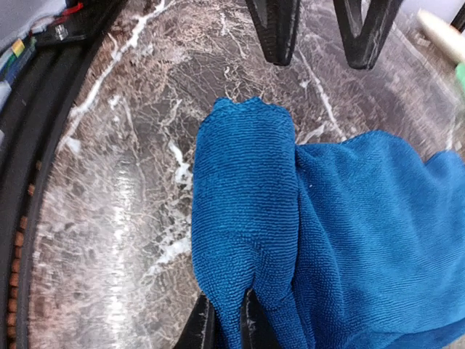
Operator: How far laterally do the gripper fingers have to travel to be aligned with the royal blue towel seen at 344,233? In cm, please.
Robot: right 6.0
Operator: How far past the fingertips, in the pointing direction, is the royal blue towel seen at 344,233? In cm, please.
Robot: 2.9
